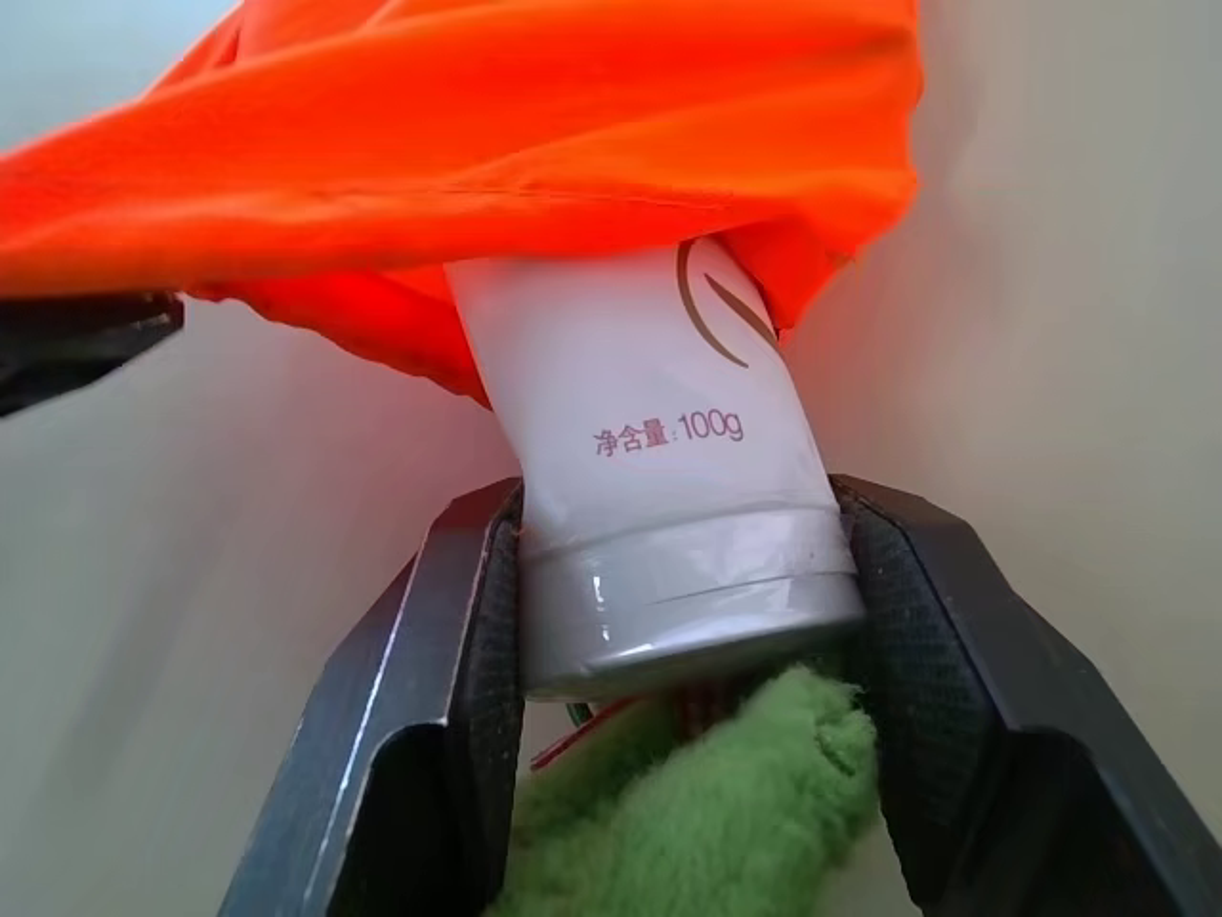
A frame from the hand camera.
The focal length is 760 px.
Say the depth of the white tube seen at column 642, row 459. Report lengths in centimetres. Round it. 8
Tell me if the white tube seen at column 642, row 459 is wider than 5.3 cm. no
